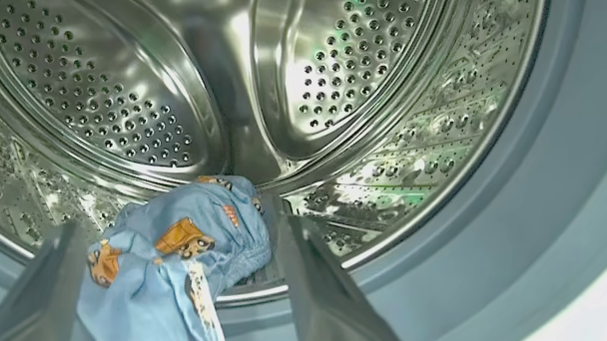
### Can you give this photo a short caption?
A robot gripper reaches for a printed blue cloth at the opening of a washing machine drum.

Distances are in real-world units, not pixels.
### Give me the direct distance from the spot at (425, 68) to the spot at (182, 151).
245 mm

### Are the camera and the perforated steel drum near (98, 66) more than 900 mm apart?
nope

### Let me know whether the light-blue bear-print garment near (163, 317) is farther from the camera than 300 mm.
nope

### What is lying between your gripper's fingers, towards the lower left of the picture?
It is a light-blue piece of fabric with brown and orange cartoon prints.

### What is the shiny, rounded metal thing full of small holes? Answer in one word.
Drum

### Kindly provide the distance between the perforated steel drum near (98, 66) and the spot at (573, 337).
409 mm

